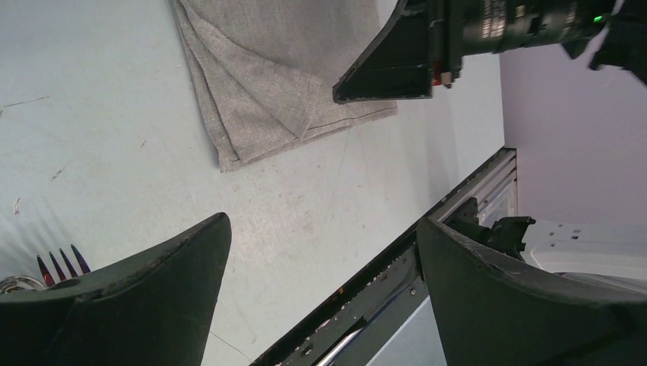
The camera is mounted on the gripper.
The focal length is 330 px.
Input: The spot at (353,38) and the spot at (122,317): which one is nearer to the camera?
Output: The spot at (122,317)
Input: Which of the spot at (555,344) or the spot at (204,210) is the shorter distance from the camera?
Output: The spot at (555,344)
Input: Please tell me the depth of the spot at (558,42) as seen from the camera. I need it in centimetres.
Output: ~25.1 cm
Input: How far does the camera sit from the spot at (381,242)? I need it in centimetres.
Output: ~48.4 cm
